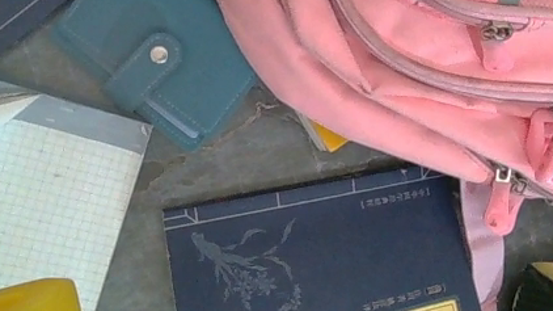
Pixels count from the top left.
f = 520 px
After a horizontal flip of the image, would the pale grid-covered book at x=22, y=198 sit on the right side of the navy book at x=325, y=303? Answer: Yes.
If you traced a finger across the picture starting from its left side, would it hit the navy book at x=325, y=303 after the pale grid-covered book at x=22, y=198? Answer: Yes.
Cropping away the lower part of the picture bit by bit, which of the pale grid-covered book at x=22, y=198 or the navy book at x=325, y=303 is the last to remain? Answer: The pale grid-covered book.
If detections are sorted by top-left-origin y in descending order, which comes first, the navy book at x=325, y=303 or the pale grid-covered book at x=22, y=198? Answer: The navy book.
